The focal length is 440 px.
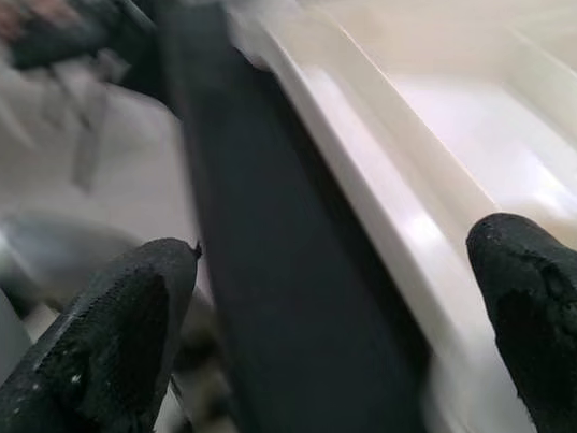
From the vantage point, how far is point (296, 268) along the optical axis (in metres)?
0.227

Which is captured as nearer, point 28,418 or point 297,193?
point 28,418

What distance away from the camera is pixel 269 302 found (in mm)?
217

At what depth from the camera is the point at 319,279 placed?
0.220 metres

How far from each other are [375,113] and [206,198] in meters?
0.112

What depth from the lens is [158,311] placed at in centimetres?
8.0

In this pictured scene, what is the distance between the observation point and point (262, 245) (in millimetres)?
238

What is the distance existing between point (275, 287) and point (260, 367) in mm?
41

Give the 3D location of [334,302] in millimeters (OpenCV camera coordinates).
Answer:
(22, 41, 211)

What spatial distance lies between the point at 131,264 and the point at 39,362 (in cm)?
2.2

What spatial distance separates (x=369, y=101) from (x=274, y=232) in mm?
96

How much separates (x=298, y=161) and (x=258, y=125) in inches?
1.90

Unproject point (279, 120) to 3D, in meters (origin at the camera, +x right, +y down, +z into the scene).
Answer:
(-0.006, -0.067, 0.302)

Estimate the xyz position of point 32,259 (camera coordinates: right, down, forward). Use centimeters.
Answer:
(-22.8, 3.8, 39.2)

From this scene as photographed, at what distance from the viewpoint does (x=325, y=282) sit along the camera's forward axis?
0.219 metres

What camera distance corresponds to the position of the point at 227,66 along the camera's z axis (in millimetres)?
353

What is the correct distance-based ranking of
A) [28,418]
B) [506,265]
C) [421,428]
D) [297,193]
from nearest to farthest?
[28,418] → [506,265] → [421,428] → [297,193]

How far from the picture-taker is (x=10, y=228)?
0.396 meters

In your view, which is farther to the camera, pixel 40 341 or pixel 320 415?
pixel 320 415

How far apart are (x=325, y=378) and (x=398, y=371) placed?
3.1cm

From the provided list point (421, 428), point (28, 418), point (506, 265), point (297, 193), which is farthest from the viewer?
point (297, 193)

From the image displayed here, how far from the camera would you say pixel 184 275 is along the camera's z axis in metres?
0.091

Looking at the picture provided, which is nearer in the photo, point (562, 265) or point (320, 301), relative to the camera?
point (562, 265)
